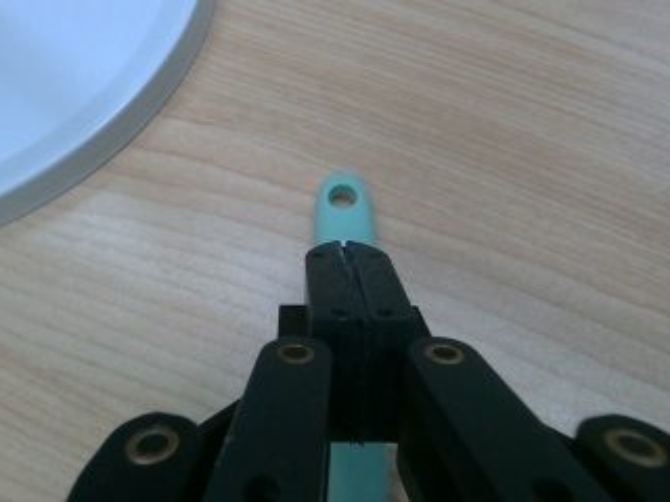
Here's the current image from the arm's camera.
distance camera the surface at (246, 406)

5.8 cm

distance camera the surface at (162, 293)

12.5 cm

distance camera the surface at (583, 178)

13.6 cm

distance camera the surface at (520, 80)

15.0 cm

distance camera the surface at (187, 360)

11.8 cm

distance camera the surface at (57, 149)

13.0 cm

